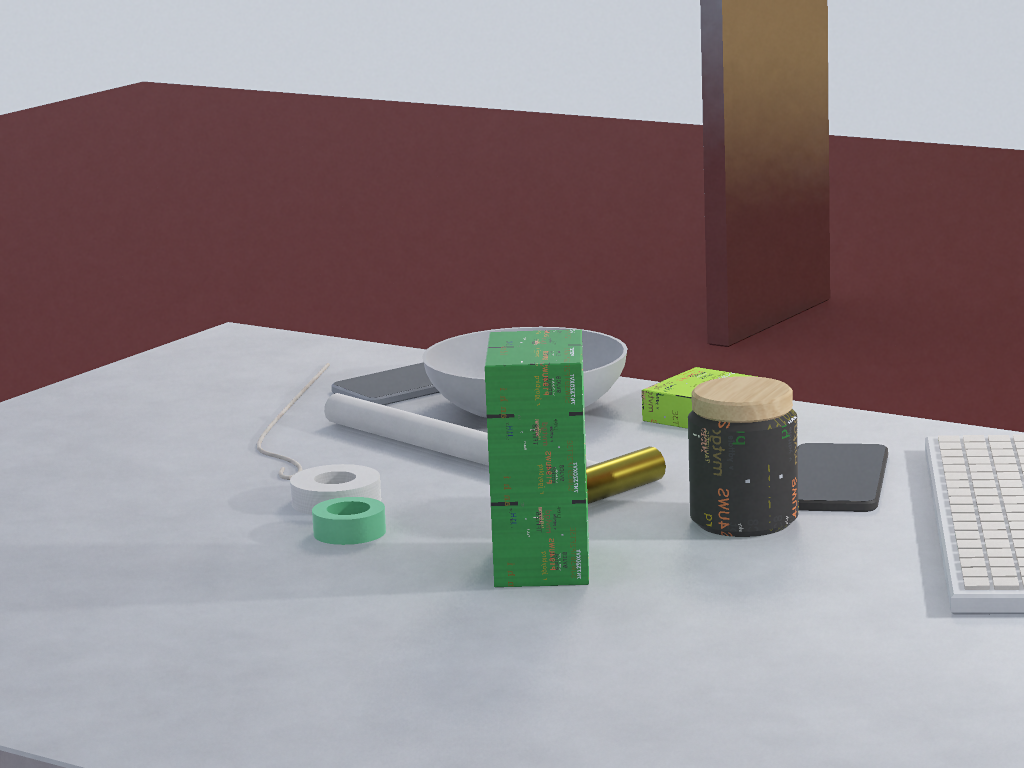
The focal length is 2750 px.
(1) Depth reading at the phone near column 840, row 476? Roughly is fine.
Solution: About 7 feet.
(2) Give me the range from the camera to the jar near column 743, row 456. Roughly is fine.
Solution: About 6 feet.
(3) How far are the surface at column 232, row 738 and the surface at column 837, row 495 from each other? Roughly is fine.
Solution: About 2 feet.
(4) From the jar near column 743, row 456, how far is the surface at column 353, row 179? Roughly is fine.
Solution: About 16 feet.
(5) What distance separates the surface at column 457, row 451 from the camera? Roughly is fine.
Solution: About 7 feet.
(6) the surface at column 353, row 179 further than 40 feet from cam
Solution: Nope.
